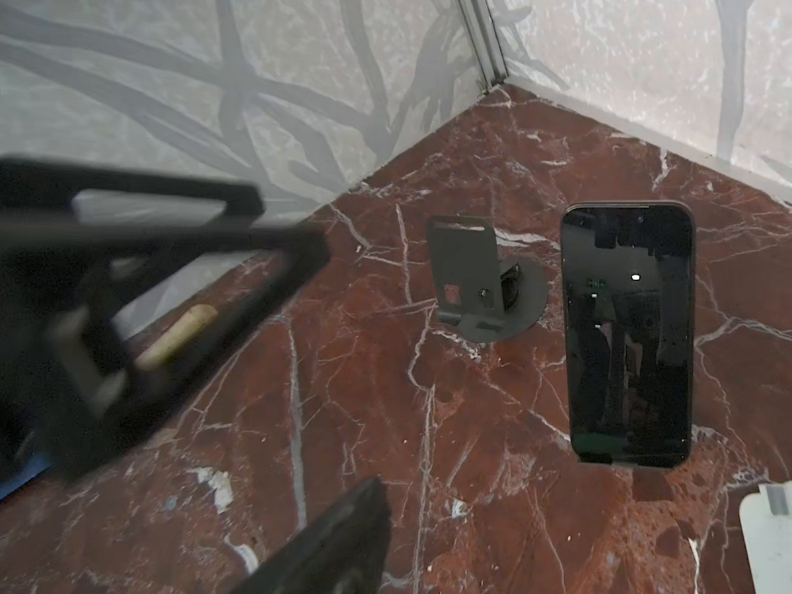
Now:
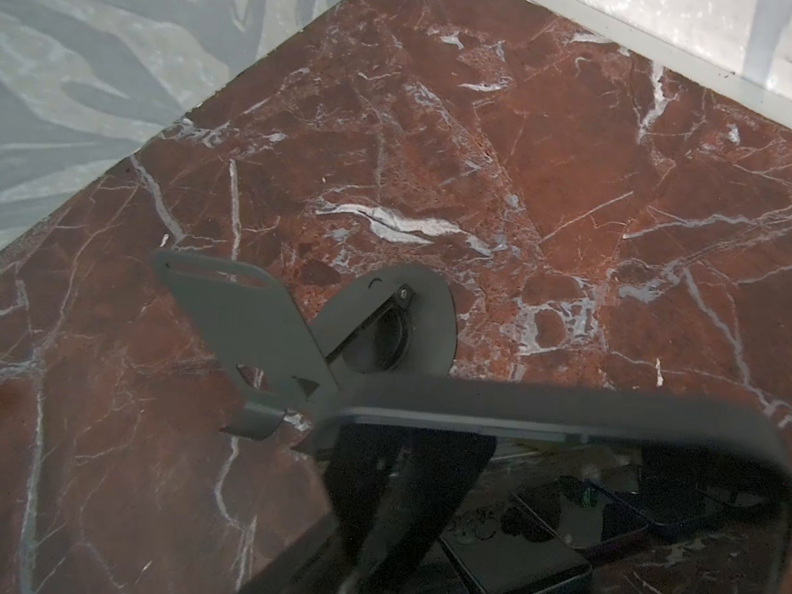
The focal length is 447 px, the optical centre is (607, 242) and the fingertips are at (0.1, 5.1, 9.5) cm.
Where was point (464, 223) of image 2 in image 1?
[548, 235]
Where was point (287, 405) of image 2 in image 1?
[467, 311]
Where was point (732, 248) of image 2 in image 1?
[708, 244]
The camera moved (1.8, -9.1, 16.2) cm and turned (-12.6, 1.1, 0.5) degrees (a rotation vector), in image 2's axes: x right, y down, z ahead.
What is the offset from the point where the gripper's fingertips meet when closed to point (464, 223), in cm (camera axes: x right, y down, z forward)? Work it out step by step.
Same point in image 1: (548, 235)
Lens distortion: small
With the camera's turn undone = (548, 235) rotated by (12.6, -1.1, -0.5) degrees = (537, 135)
Parallax in y = 135 − 223 = -88 px
Pixels from centre = 135 − 242 = -107 px
Depth = (focal length × move down − pixels from centre × move ahead) ÷ parallax = (447 × (-9.1) − (-107) × 16.2) ÷ (-88) = (-4067.7 − (-1733.4)) ÷ (-88) = -2334.3 ÷ (-88) = 26.5 cm
Right of the camera = (x − centre x) × depth ÷ focal length = (464 − 607) × 26.5 ÷ 447 = -8.5 cm
Down from the camera = (y − centre y) × depth ÷ focal length = (223 − 242) × 26.5 ÷ 447 = -1.1 cm
From the fingertips = (right, down, depth) − fingertips = (-8.5, -1.1, 26.5) − (0.1, 5.1, 9.5) = (-8.6, -6.2, 17.0) cm
Is that point where the fingertips would close? no
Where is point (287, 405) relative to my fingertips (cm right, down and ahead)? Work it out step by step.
Same point in image 1: (467, 311)
Lens distortion: small
With the camera's turn undone = (467, 311) rotated by (12.6, -1.1, -0.5) degrees = (459, 213)
Parallax in y = 213 − 405 = -192 px
Pixels from centre = 213 − 242 = -29 px
Depth = (focal length × move down − pixels from centre × move ahead) ÷ parallax = (447 × (-9.1) − (-29) × 16.2) ÷ (-192) = (-4067.7 − (-469.8)) ÷ (-192) = -3597.9 ÷ (-192) = 18.7 cm
Right of the camera ≈ -13.4 cm
Down from the camera ≈ 6.4 cm
From the fingertips = (right, down, depth) − fingertips = (-13.4, 6.4, 18.7) − (0.1, 5.1, 9.5) = (-13.5, 1.3, 9.2) cm
Is that point where the fingertips would close? no
